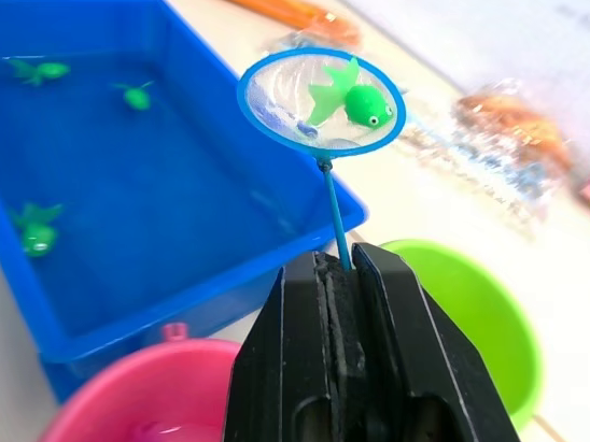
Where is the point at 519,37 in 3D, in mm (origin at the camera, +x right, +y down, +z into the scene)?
(312, -256, 571)

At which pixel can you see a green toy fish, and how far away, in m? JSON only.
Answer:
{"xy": [353, 96], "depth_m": 0.192}

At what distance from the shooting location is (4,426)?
8.00 inches

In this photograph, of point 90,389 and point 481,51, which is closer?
point 90,389

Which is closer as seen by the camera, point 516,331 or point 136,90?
point 516,331

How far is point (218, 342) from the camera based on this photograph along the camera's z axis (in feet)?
0.59

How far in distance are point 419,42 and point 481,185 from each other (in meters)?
0.32

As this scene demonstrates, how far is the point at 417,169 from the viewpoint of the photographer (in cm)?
46.4

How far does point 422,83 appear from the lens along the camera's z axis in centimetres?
62.8

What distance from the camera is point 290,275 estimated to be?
0.07m

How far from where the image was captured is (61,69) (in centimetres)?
34.6

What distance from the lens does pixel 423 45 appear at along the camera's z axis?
0.66m

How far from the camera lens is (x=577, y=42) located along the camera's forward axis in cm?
53.2

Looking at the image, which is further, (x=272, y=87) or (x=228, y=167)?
(x=228, y=167)

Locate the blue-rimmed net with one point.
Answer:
[321, 105]

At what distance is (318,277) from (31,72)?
360 millimetres

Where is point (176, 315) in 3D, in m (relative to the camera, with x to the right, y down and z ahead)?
(-0.054, 0.043, 0.194)

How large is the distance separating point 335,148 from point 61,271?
0.18 metres

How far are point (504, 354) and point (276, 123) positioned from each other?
0.18 meters
